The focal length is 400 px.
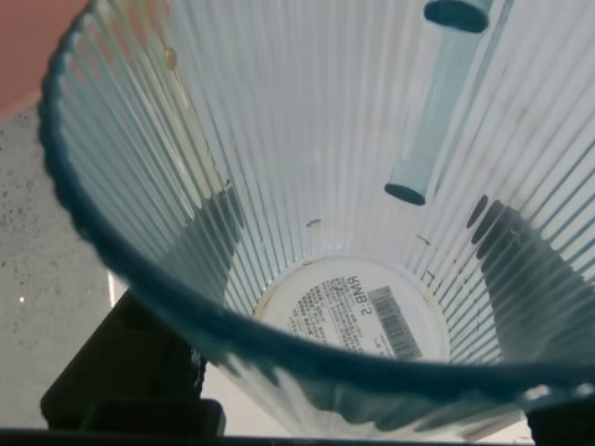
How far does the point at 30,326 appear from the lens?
26.8cm

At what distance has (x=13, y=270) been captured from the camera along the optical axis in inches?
9.03

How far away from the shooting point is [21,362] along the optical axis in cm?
27.6

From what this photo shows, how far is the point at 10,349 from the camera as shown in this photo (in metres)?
0.26

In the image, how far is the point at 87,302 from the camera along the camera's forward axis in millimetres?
319

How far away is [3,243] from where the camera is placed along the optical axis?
213 mm

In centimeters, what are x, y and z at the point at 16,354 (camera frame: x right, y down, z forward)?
(-18.2, 8.6, 26.8)

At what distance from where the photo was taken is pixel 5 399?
279mm

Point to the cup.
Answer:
(347, 161)

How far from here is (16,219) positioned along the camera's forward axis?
0.705ft
